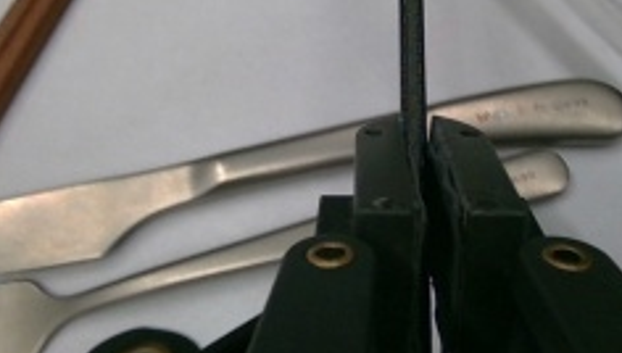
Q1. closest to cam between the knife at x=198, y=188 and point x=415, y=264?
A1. point x=415, y=264

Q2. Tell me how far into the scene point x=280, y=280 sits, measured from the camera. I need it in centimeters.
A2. 6.8

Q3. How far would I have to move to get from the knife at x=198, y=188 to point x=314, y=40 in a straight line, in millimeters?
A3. 54

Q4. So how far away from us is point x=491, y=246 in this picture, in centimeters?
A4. 7.4

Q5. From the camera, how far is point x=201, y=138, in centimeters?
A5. 16.0

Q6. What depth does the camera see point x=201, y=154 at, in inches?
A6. 6.2

